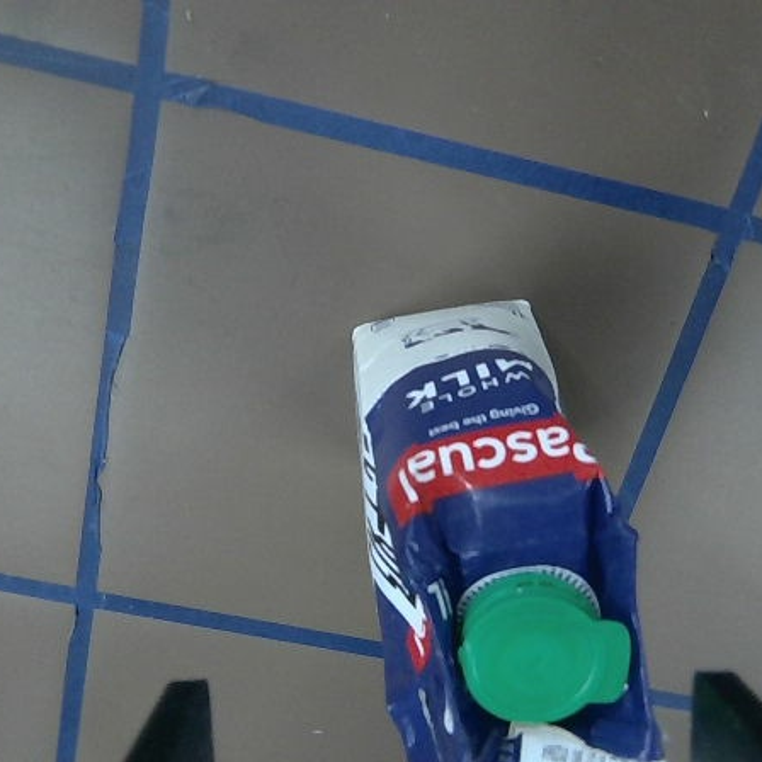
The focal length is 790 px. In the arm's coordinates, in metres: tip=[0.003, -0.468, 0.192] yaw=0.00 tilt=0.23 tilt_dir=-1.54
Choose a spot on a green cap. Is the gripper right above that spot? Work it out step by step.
Green cap: at (541, 655)
Spot straight below the gripper: (444, 677)
Error right in the picture ~ 0.020 m
Error up in the picture ~ 0.005 m
Picture right, in the arm's axes = (cos(yaw), sin(yaw)) = (cos(0.00), sin(0.00)) = (1.000, 0.000)
Picture up, in the arm's axes = (-sin(yaw), cos(yaw)) = (0.000, 1.000)
Move = error right * picture right + error up * picture up = 0.020 * (1.000, 0.000) + 0.005 * (0.000, 1.000) = (0.020, 0.005) m
Goal = tip + move = (0.003, -0.468) + (0.020, 0.005) = (0.023, -0.463) m
Length of the move = sqrt(0.020**2 + 0.005**2) = 0.021 m
Lined up (within 0.02 m)? 0.021 >= 0.02, so no
